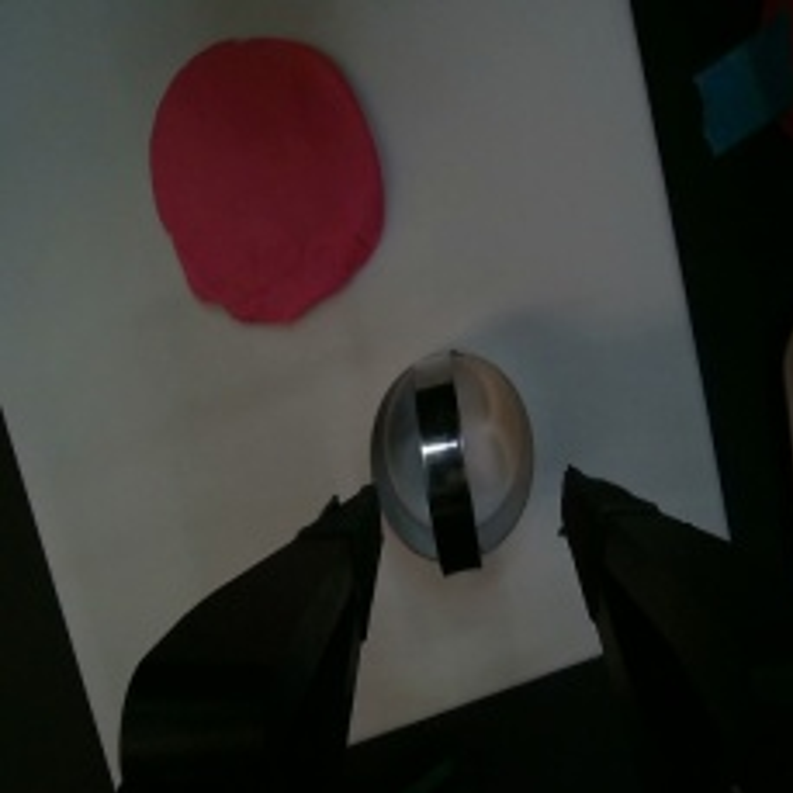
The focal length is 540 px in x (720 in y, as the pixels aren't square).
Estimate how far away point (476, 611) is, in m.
0.22
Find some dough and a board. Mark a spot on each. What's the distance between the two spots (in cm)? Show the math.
Dough: at (264, 174), depth ≈ 20.1 cm
Board: at (524, 209), depth ≈ 20.4 cm
Offset in the image plane ≈ 9.8 cm
Depth offset = 20.4 - 20.1 = 0.3 cm
Total distance = sqrt(offset in the image plane^2 + depth offset^2) = sqrt(9.8^2 + 0.3^2) = 9.8 cm
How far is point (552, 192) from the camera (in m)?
0.20
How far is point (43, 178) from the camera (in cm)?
20.5
